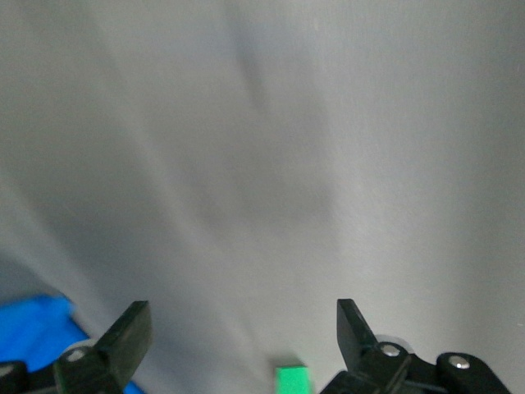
how far to the green cube at (293, 380) from the fingertips 252 mm
